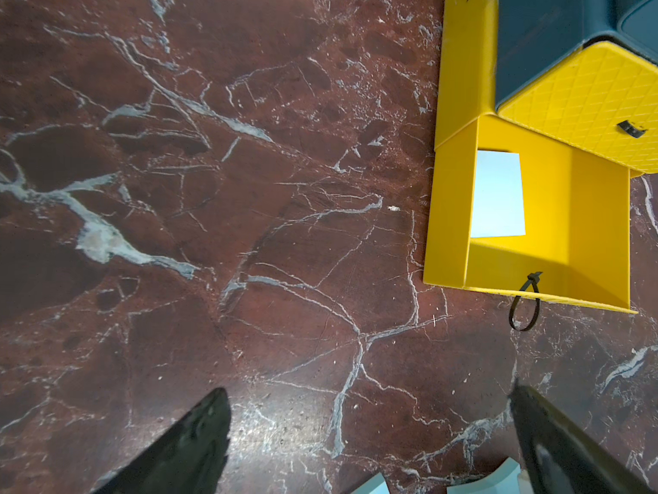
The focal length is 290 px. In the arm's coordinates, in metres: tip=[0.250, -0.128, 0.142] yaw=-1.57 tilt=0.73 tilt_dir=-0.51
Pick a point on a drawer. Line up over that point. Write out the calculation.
Drawer: pixel (498, 194)
Where the gripper would land: (300, 334)
Gap right in the picture ≈ 0.178 m
Gap up in the picture ≈ 0.114 m
Picture right, in the arm's axes = (cos(yaw), sin(yaw)) = (cos(-1.57), sin(-1.57)) = (0.001, -1.000)
Picture up, in the arm's axes = (-sin(yaw), cos(yaw)) = (1.000, 0.001)
Move = gap right × picture right + gap up × picture up = 0.178 × (0.001, -1.000) + 0.114 × (1.000, 0.001) = (0.114, -0.178) m
Target = tip + move = (0.250, -0.128) + (0.114, -0.178) = (0.364, -0.306) m
Length of the move = √(0.114² + (-0.178)²) = 0.211 m
Lined up before the move (within 0.02 m)? 0.211 ≥ 0.02, so no
